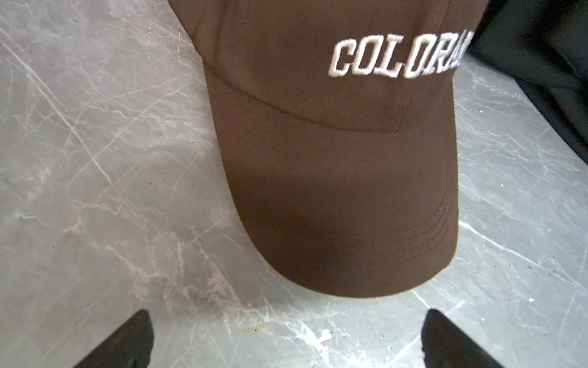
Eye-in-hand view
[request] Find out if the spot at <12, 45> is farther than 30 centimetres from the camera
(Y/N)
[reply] N
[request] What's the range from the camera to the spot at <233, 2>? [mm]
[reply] 145
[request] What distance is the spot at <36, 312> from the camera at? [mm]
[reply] 156
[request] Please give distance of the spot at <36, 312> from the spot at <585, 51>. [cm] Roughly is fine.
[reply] 34
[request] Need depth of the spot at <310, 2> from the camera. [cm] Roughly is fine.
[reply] 13
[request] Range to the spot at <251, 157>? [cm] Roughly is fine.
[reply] 16
